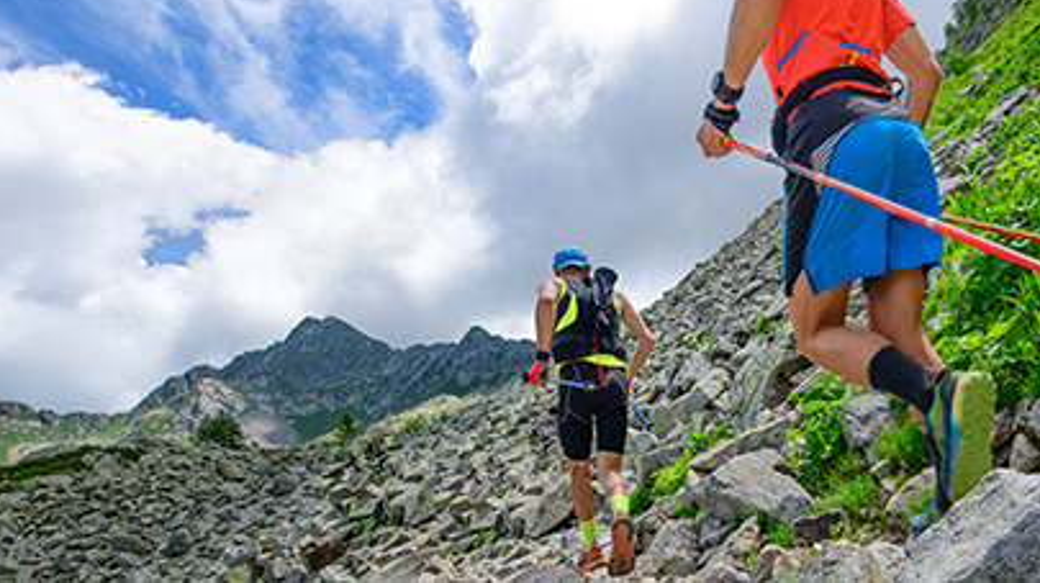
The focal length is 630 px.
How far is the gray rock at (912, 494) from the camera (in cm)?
344.5
